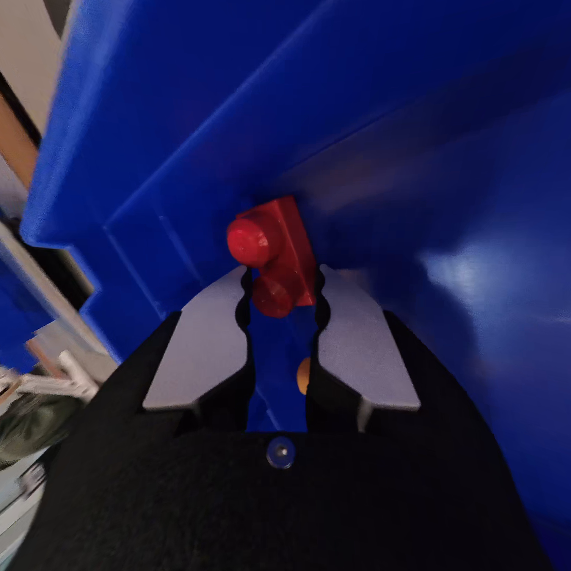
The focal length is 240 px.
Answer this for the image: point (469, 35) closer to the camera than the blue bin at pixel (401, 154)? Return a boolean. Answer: True
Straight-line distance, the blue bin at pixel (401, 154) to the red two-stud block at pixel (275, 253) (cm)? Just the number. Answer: 7.1
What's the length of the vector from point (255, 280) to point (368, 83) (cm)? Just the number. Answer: 9.5
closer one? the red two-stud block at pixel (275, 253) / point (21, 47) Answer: red two-stud block at pixel (275, 253)
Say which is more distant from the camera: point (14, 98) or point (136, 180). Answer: point (14, 98)
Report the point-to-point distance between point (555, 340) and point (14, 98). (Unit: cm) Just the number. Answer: 50.1
